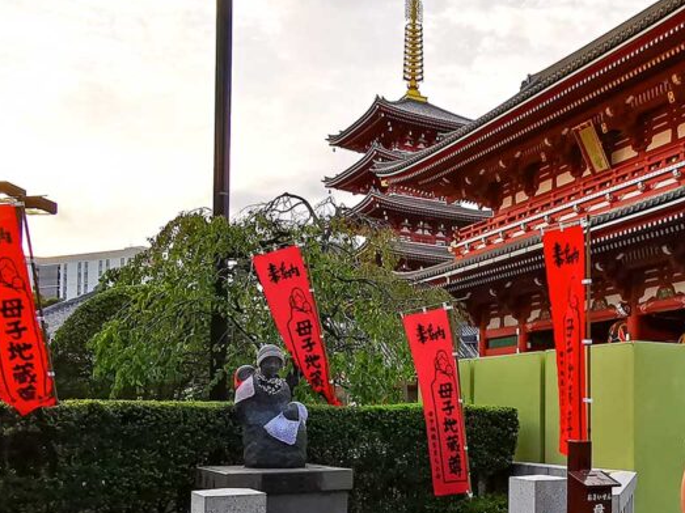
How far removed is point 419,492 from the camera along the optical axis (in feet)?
31.9

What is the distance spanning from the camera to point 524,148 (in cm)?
2448

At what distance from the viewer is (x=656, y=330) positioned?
2033 centimetres

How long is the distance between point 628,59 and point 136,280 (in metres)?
11.3

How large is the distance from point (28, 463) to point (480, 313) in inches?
717

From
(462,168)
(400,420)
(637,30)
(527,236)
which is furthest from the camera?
(462,168)

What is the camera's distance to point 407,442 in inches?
382

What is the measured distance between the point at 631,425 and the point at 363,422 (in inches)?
107

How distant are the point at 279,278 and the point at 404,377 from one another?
2.92 m

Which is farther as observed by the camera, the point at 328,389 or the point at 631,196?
the point at 631,196

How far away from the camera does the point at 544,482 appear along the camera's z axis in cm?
592

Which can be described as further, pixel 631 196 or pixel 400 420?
pixel 631 196

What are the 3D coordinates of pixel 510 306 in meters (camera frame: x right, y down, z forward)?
(4.47, 1.35, 24.23)

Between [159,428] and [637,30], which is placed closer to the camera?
[159,428]

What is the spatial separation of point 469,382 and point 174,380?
372 centimetres

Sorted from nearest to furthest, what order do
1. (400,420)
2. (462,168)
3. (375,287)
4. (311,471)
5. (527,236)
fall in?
(311,471), (400,420), (375,287), (527,236), (462,168)

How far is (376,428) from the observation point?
9.62m

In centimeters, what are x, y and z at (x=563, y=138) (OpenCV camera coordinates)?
(563, -302, 2283)

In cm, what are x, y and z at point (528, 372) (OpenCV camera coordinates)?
(220, 137, 1076)

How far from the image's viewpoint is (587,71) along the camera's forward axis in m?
19.7

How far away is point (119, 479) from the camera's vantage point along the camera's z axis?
8798 mm

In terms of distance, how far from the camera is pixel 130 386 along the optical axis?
13.0 metres

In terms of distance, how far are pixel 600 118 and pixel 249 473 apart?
15.9 meters
